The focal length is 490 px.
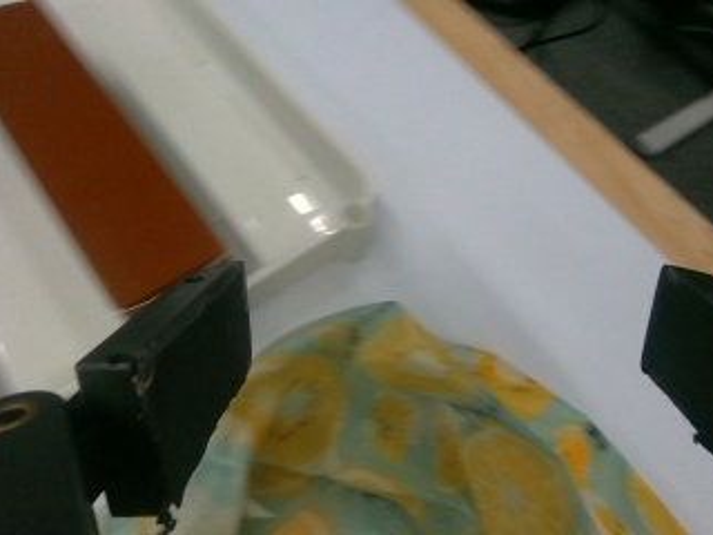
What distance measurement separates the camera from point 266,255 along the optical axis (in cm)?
26.9

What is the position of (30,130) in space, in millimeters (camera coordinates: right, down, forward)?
(-143, -60, 224)

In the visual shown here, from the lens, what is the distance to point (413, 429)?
0.206m

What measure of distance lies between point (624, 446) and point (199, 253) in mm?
235

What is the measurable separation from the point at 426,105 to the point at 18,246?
258 mm

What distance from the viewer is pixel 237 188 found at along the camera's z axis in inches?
11.36

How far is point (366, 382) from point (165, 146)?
194mm

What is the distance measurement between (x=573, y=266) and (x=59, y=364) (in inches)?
11.16

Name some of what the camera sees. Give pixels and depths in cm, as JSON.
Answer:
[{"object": "brown box", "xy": [94, 168], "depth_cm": 21.9}, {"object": "bag", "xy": [417, 446], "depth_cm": 20.3}]

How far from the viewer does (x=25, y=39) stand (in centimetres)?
24.9

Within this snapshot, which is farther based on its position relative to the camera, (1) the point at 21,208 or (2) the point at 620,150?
(2) the point at 620,150

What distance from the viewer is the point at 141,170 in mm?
220

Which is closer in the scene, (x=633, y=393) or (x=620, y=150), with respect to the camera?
(x=633, y=393)

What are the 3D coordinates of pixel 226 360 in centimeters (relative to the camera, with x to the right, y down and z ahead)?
(-2.2, 1.6, 8.6)

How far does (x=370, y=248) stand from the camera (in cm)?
28.5

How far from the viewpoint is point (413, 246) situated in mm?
289

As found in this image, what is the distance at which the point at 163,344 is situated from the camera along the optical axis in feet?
0.221

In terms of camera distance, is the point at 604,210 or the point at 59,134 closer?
the point at 59,134
